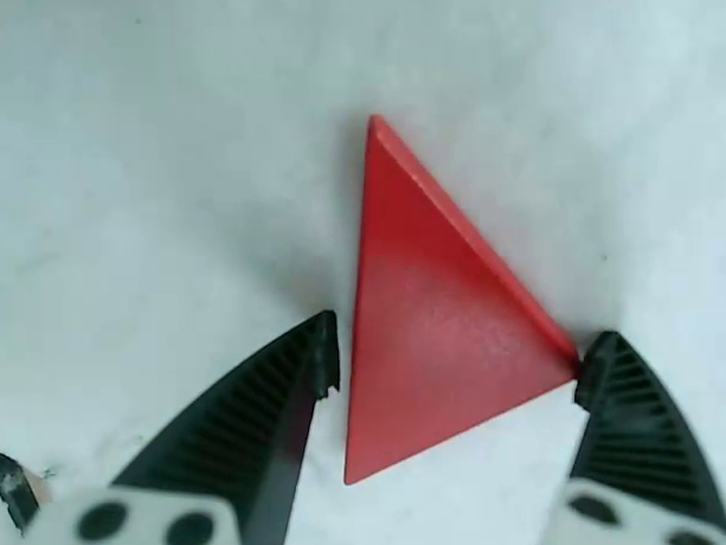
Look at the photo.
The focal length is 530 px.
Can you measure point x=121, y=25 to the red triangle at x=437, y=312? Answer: Close to 8.5 cm.
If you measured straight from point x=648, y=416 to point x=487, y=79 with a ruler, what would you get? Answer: Around 6.6 cm, point to point.
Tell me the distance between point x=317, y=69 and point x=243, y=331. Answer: Just about 6.7 cm.
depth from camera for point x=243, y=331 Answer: About 13.5 cm.
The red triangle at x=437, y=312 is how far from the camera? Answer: The camera is 12.0 cm from the red triangle at x=437, y=312.
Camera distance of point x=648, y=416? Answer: Point x=648, y=416 sits about 9.3 cm away.
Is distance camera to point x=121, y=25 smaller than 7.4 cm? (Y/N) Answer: N.
